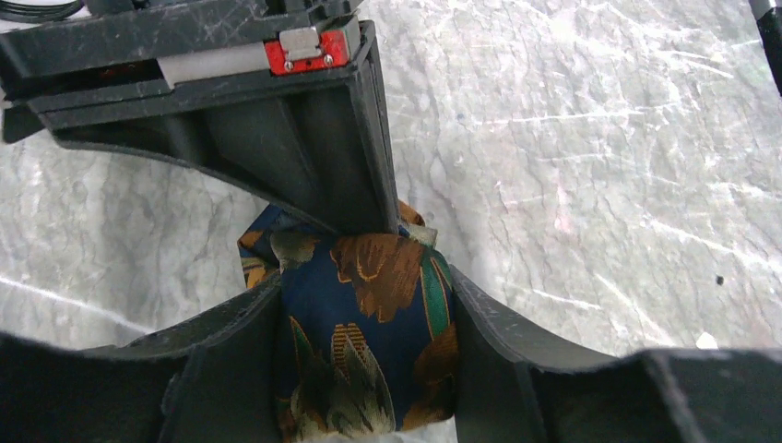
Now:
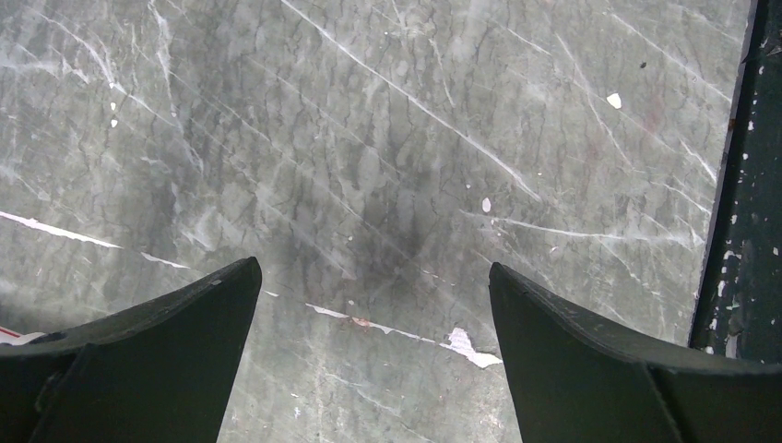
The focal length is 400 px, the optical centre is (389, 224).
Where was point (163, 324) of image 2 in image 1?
on the gripper
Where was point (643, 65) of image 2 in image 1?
[719, 280]
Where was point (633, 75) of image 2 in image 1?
[713, 298]
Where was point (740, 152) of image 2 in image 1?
out of view
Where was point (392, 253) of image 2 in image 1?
out of view
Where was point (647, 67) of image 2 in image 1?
[726, 282]
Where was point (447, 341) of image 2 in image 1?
out of view
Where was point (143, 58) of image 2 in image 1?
out of view
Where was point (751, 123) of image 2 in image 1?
out of view
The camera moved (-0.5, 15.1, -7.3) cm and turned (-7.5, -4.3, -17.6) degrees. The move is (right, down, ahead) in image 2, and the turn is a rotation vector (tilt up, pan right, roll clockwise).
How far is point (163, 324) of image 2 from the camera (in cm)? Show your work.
Match in image 1: it moves with the camera, so can't triangulate
Depth ≈ 8.7 cm
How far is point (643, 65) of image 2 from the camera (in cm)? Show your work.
Match in image 1: (719, 280)
Lens distortion: small
With the camera's turn undone = (719, 280) rotated by (7.5, 4.3, 17.6) degrees = (736, 335)
Shift in y = 335 - 65 = 270 px
Pixels from centre = 335 - 224 = 111 px
Depth = (focal length · move down - pixels from centre · move ahead) / shift = (400 · 15.1 - 111 · (-7.3)) / 270 = (6040 - (-810.3)) / 270 = 6850.3 / 270 = 25.4 cm
